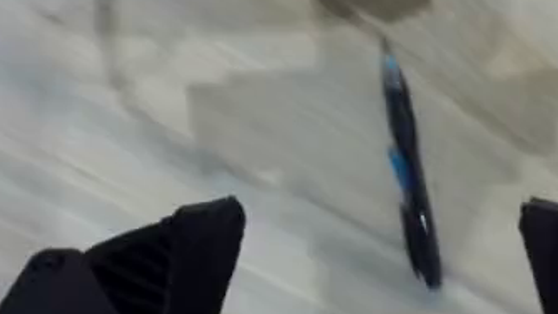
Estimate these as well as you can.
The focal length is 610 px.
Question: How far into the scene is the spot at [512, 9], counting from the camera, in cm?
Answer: 28.3 centimetres

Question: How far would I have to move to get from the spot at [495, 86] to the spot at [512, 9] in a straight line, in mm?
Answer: 39 millimetres

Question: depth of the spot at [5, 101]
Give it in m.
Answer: 0.308 metres

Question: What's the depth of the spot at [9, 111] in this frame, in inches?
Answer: 12.2 inches

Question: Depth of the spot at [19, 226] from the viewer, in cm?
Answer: 33.8 centimetres

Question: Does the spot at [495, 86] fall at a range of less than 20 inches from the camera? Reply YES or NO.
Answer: YES

